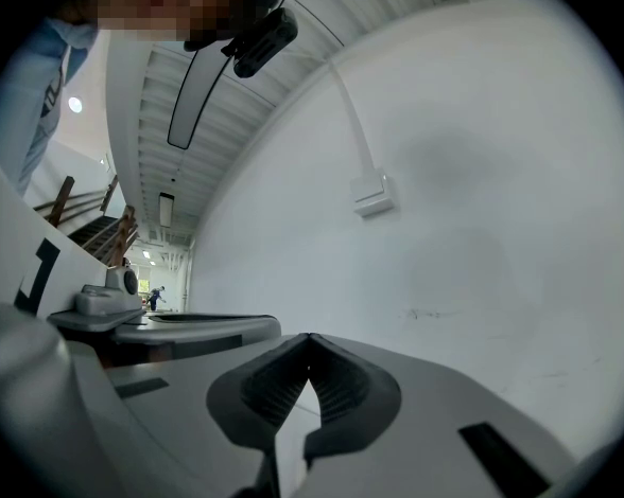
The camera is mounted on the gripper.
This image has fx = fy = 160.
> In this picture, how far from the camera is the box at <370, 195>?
12 in
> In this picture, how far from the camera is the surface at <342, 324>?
14 in
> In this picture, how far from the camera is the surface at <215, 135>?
49 in
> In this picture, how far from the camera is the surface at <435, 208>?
10 in
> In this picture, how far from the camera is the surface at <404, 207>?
12 in
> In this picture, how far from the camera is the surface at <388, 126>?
14 in
